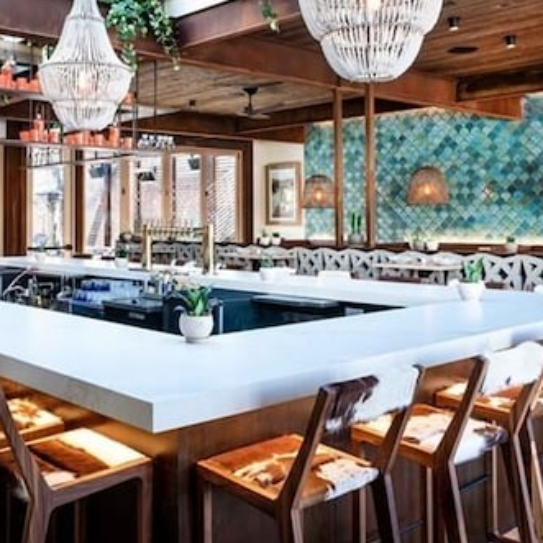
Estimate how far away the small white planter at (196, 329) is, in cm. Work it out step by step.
Opposite edges: (178, 326), (213, 326)
Physical size ≈ 11.5 cm
Size in the image = 213 - 178 = 35 px
Focal length ≈ 710 px
Distance from the camera = focal length · physical size / size in the image = 710 · 11.5 / 35 = 233.3 cm
